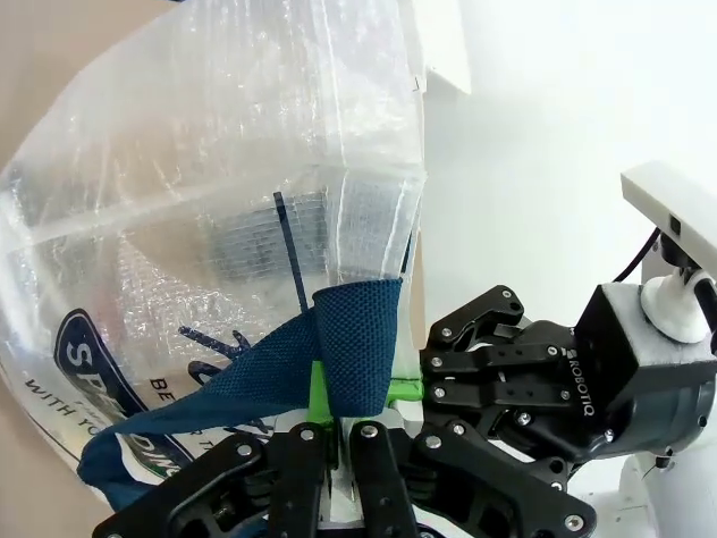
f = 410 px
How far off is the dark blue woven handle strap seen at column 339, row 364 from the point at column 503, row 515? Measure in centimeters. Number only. 6
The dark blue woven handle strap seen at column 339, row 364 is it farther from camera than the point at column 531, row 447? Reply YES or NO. NO
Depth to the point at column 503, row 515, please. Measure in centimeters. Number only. 8
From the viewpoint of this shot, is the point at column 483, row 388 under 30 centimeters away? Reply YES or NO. YES
